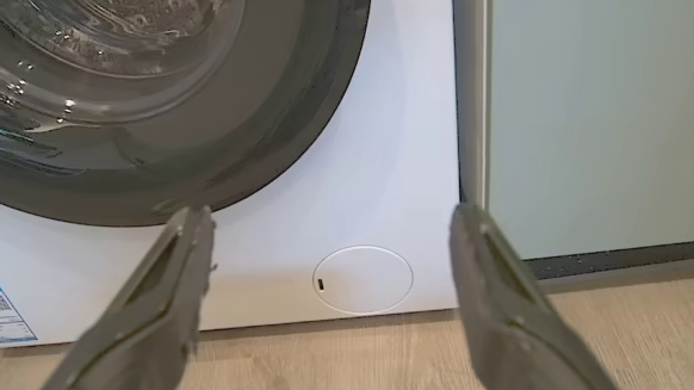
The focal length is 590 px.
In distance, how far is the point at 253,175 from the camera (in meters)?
0.53

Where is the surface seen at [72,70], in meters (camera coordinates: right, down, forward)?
(-0.255, -0.114, 0.525)

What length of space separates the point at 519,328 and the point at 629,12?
1.635ft

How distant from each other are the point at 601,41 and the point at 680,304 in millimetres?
362

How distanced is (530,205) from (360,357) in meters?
0.26

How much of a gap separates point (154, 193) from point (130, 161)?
3.7 cm

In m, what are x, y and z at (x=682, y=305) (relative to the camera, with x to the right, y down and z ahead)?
(0.385, 0.126, 0.704)

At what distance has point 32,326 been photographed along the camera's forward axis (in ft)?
2.38

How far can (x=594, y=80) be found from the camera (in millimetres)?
539

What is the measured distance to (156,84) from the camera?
52.1cm

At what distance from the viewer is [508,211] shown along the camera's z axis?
635mm

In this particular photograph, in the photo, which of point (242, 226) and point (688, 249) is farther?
point (688, 249)

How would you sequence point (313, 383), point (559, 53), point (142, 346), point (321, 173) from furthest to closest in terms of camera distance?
1. point (313, 383)
2. point (321, 173)
3. point (559, 53)
4. point (142, 346)

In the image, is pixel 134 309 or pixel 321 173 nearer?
pixel 134 309

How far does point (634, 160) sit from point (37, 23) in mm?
585

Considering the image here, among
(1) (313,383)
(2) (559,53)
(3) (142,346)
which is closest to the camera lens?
(3) (142,346)

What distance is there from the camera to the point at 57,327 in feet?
2.39

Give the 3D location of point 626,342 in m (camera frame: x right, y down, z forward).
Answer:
(0.306, 0.161, 0.677)

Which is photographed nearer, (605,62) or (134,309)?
(134,309)

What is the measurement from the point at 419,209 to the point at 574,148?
6.43 inches

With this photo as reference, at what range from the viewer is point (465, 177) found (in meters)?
0.60

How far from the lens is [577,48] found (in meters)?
0.52

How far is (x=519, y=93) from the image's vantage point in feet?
1.78
